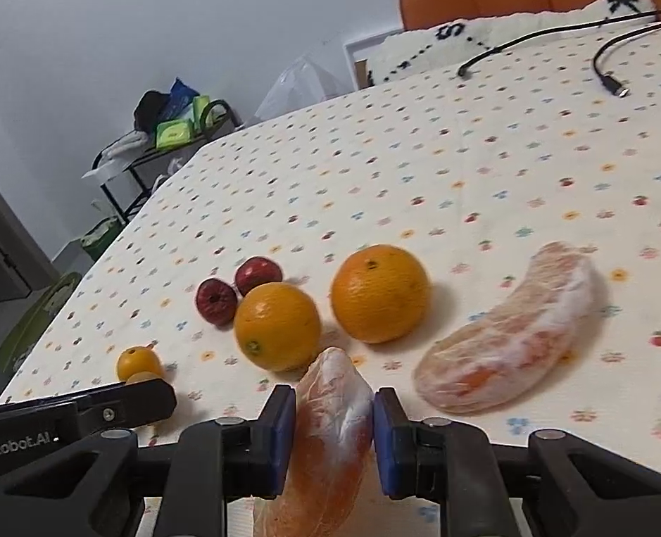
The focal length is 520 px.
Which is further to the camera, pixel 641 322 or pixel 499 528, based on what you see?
pixel 641 322

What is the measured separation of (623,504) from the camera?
0.197 ft

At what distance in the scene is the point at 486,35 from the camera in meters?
0.698

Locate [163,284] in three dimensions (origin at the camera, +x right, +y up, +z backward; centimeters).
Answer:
(-11.7, -1.1, -35.6)

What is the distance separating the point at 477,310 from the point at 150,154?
189.3cm

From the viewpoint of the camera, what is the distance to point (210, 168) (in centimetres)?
50.7

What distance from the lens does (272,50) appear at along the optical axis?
1.732m

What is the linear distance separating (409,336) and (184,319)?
14.9cm

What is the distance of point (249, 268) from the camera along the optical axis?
277 millimetres

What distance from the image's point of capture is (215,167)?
0.507 meters

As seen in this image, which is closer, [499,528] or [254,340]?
[499,528]

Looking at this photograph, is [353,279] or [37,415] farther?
[353,279]

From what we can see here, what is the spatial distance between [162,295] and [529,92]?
30.1 cm

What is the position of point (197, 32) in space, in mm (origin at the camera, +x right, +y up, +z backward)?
(-488, 861, -1747)

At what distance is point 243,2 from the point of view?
1638 millimetres

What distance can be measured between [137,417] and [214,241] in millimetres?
211

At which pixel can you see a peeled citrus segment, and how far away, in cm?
[330,441], 12.2 cm

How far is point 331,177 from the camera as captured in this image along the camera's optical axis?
1.230 ft
